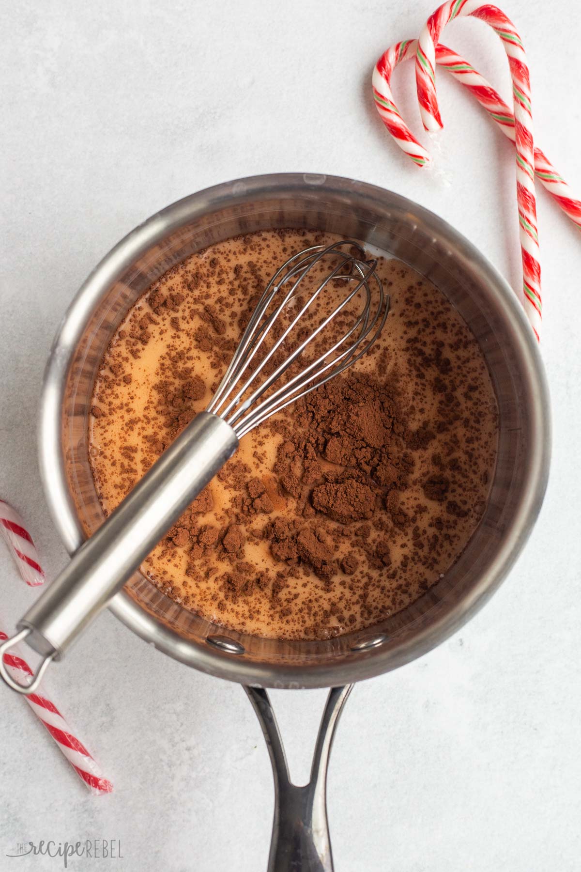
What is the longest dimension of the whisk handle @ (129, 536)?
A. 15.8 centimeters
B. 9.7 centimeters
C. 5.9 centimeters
B

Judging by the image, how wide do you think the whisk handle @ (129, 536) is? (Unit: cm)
1.7 centimeters

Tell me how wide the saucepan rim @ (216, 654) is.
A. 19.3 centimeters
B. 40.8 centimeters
A

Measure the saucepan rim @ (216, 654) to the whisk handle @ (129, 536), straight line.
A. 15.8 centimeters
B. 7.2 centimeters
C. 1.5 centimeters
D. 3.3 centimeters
B

